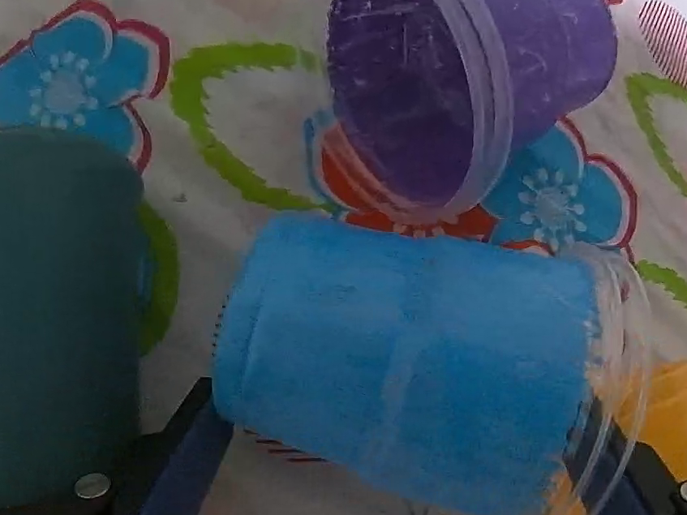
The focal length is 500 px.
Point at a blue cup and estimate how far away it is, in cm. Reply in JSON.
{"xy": [411, 377], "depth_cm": 8.6}
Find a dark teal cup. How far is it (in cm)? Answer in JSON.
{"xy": [22, 320], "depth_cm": 8.1}
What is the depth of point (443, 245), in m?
0.101
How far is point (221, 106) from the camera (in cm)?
14.9
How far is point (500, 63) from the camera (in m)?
0.092
